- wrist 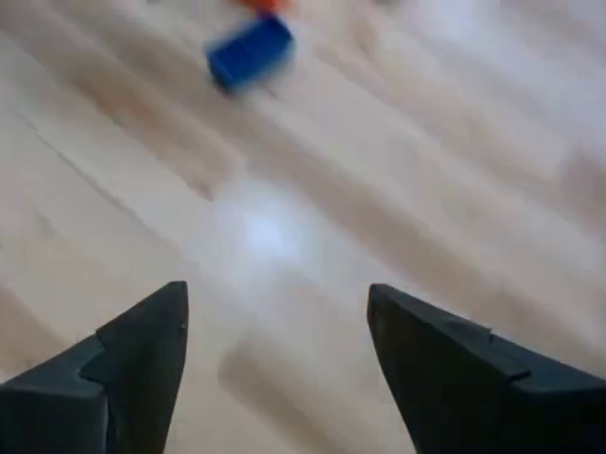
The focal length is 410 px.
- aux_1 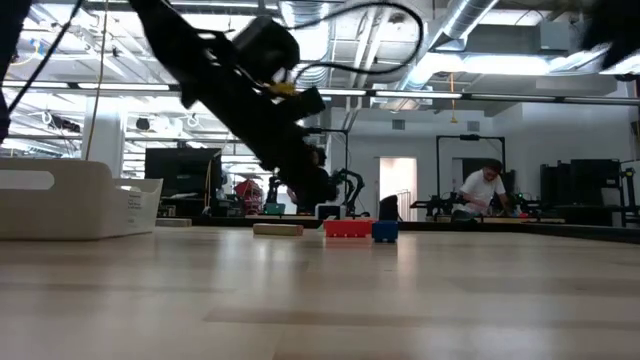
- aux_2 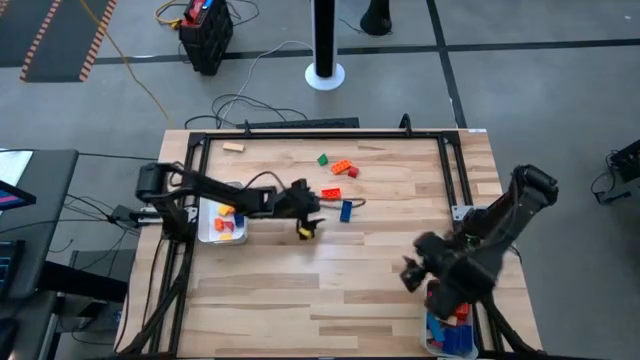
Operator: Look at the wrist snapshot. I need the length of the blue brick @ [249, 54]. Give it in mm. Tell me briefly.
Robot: Estimated 68 mm.
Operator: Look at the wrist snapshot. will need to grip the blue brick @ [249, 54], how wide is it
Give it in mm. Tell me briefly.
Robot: Approximately 38 mm.
